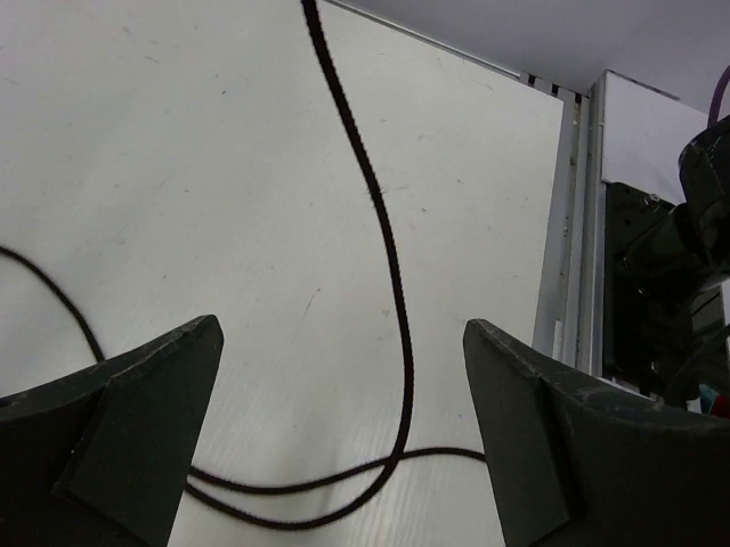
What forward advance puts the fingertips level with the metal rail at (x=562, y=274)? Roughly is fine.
roughly 6 in

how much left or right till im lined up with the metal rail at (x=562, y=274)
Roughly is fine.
7 in right

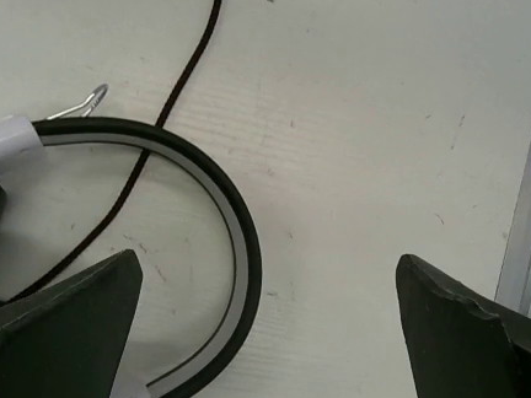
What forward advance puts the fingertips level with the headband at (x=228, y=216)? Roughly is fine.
roughly 3 in

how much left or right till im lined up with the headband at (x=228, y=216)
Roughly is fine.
1 in left

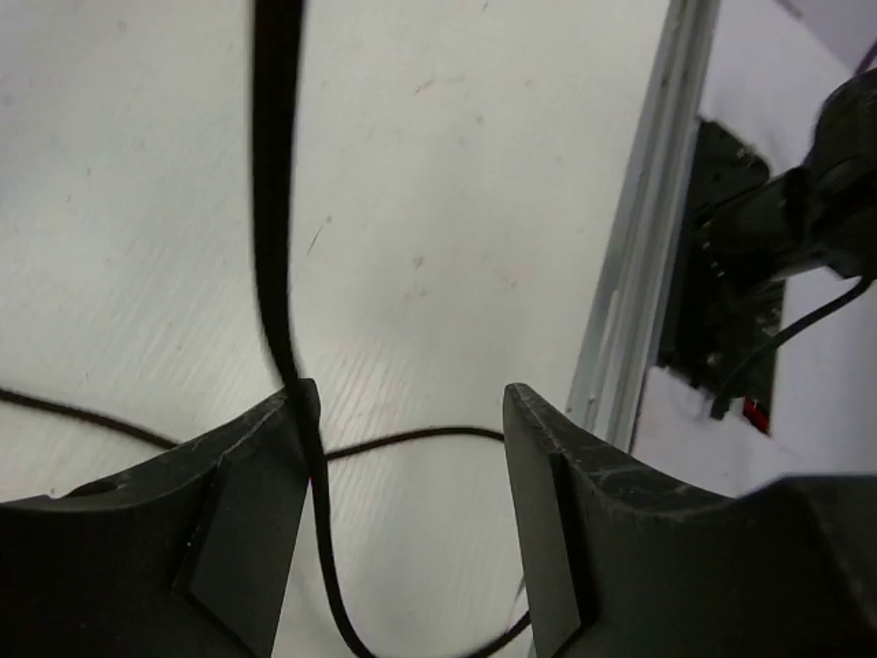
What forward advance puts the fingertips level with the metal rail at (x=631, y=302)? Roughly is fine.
roughly 5 in

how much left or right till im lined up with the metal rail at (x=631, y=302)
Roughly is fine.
5 in right

